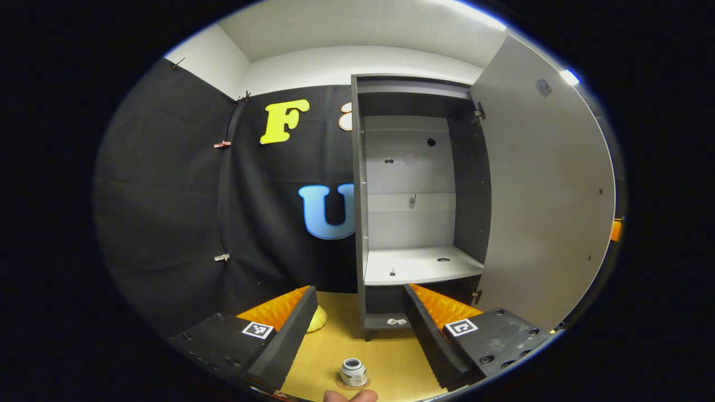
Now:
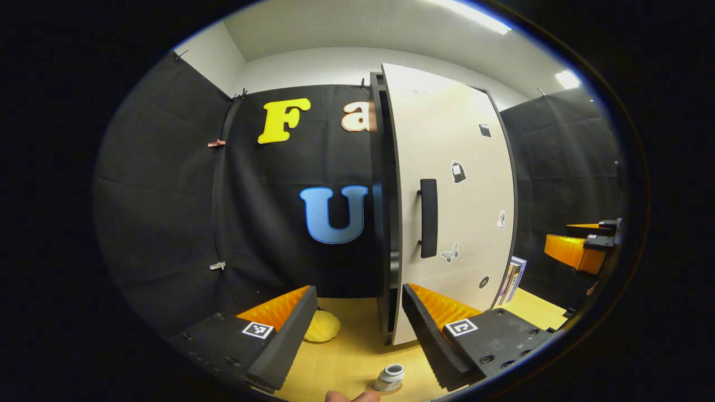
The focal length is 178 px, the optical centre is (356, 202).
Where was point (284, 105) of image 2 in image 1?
[284, 106]
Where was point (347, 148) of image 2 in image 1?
[344, 147]
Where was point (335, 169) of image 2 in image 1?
[333, 167]
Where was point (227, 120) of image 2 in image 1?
[232, 122]
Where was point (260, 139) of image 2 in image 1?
[262, 140]
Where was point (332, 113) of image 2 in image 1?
[330, 113]
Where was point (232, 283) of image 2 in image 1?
[234, 274]
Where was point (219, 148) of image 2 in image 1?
[224, 148]
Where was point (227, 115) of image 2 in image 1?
[231, 117]
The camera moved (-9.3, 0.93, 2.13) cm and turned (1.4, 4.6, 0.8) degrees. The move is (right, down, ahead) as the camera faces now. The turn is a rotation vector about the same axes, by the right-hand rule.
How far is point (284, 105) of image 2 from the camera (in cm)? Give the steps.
In image 1: (284, 106)
Lens distortion: too large to triangulate
Depth ≈ 81.6 cm
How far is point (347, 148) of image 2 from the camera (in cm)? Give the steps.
In image 1: (344, 147)
Lens distortion: too large to triangulate
Depth ≈ 86.1 cm
